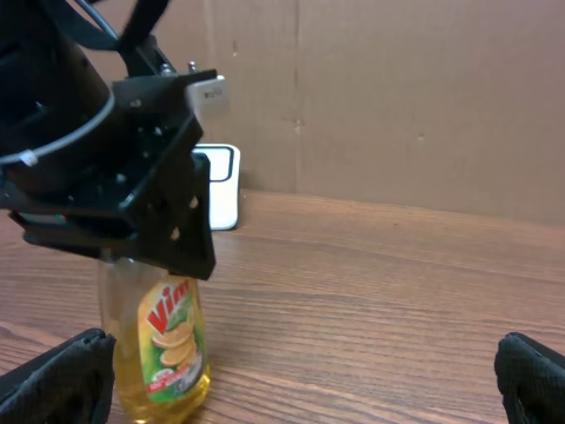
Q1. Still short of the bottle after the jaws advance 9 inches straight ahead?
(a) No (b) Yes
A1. (a) No

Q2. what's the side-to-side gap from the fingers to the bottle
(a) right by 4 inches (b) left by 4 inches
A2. (b) left by 4 inches

